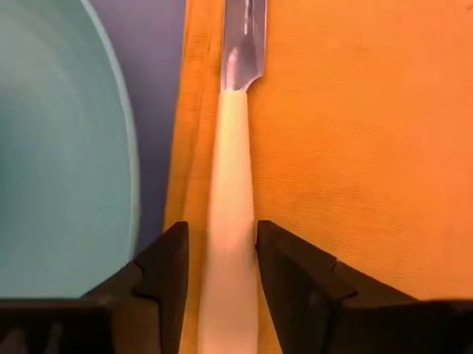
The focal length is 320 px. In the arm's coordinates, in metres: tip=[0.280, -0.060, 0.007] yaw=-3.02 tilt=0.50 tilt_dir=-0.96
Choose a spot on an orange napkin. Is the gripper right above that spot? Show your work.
Orange napkin: pixel (367, 147)
Where the gripper would land: (222, 231)
Offset right in the image: about 0.051 m
Offset up in the image: about 0.029 m
Image right, in the arm's axes = (cos(yaw), sin(yaw)) = (cos(-3.02), sin(-3.02)) = (-0.993, -0.121)
Image up, in the arm's axes = (-sin(yaw), cos(yaw)) = (0.121, -0.993)
Move = offset right * image right + offset up * image up = 0.051 * (-0.993, -0.121) + 0.029 * (0.121, -0.993) = (-0.047, -0.035) m
New position = tip + move = (0.280, -0.060) + (-0.047, -0.035) = (0.233, -0.095) m
Distance to move = sqrt((-0.047)^2 + (-0.035)^2) = 0.059 m
Lined up (within 0.02 m)? 0.059 >= 0.02, so no
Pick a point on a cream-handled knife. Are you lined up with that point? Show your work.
Cream-handled knife: pixel (229, 187)
Where the gripper would land: (222, 231)
Offset right in the image: about 0.003 m
Offset up in the image: about 0.016 m
Image right, in the arm's axes = (cos(yaw), sin(yaw)) = (cos(-3.02), sin(-3.02)) = (-0.993, -0.121)
Image up, in the arm's axes = (-sin(yaw), cos(yaw)) = (0.121, -0.993)
Move = offset right * image right + offset up * image up = 0.003 * (-0.993, -0.121) + 0.016 * (0.121, -0.993) = (-0.001, -0.016) m
New position = tip + move = (0.280, -0.060) + (-0.001, -0.016) = (0.279, -0.076) m
Distance to move = sqrt((-0.001)^2 + (-0.016)^2) = 0.016 m
Lined up (within 0.02 m)? 0.016 < 0.02, so yes
